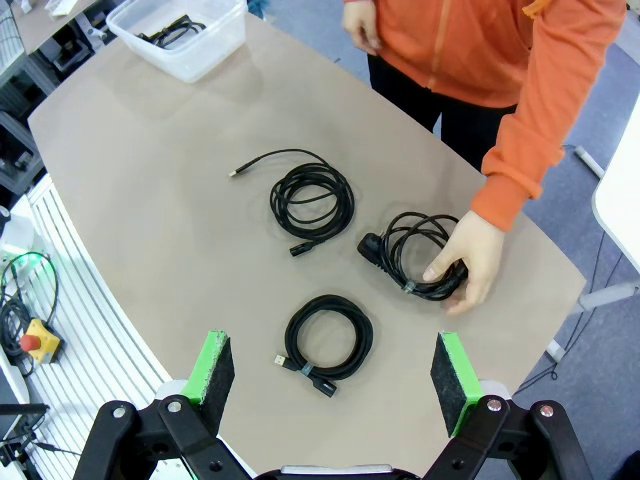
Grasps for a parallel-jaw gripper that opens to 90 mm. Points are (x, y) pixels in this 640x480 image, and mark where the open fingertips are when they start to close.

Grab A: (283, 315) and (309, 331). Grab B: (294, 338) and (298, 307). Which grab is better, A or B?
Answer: A

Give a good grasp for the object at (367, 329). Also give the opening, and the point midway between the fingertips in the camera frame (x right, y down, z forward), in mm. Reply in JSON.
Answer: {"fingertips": [[283, 316], [308, 331]], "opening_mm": 43, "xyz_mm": [-38, 109, 519]}

